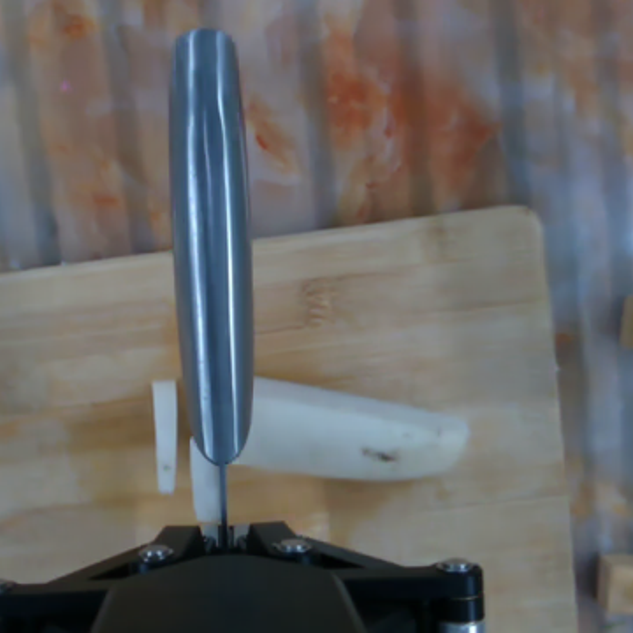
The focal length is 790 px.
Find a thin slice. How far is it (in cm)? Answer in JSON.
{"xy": [164, 387], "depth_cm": 32.2}
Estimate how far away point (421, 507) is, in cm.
33.4
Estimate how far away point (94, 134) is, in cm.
33.6
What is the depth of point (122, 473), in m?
0.334
